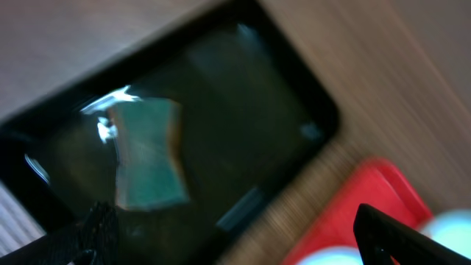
Along the gripper's forward direction, how far do the fingertips have left to the red tray near 377,187 in m? Answer in JSON.
=> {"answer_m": 0.177}
Current distance from fingertips to the black tray near 34,126 in m? Answer in JSON.
=> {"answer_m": 0.205}
Test item: indicate whether the red tray near 377,187 is located left or right of the gripper. Answer in JSON.
=> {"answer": "right"}
